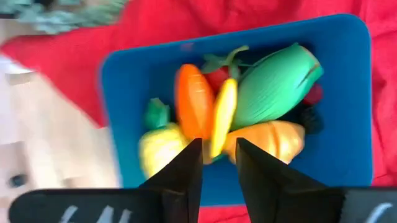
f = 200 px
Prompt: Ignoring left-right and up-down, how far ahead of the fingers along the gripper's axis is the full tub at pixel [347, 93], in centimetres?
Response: 4.9 centimetres ahead.

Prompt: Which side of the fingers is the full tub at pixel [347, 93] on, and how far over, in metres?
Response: About 0.098 metres right.

